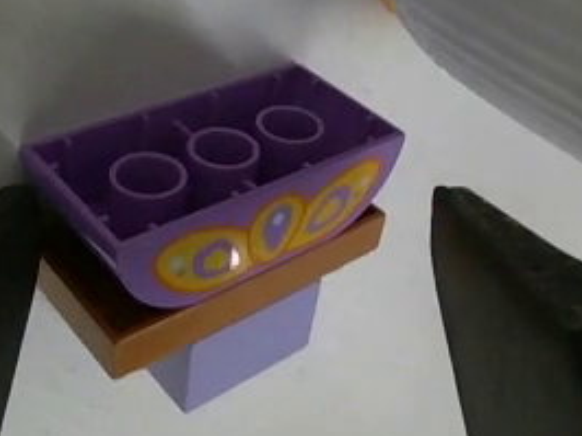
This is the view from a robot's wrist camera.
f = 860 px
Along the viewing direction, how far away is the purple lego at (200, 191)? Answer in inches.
5.7 inches
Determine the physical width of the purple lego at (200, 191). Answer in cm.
3.6 centimeters
